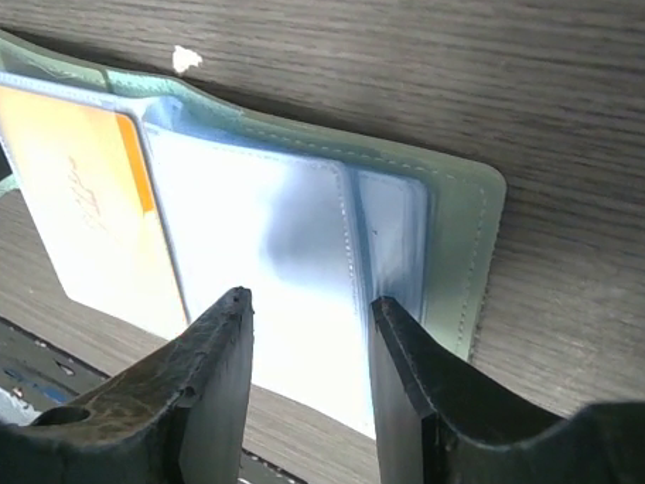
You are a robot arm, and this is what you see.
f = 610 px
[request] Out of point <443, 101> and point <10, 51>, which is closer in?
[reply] The nearer one is point <443, 101>.
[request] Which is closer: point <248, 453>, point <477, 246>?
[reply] Point <477, 246> is closest.
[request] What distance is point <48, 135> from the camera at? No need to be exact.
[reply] Roughly 7 inches.
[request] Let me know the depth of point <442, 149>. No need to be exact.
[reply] Estimated at 5 inches.
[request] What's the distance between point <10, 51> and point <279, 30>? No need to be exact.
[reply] ~4 inches
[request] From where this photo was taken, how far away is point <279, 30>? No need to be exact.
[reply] Looks like 5 inches.
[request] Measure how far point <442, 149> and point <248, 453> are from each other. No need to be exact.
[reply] 8 inches
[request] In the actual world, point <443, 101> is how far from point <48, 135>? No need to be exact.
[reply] Just about 5 inches.
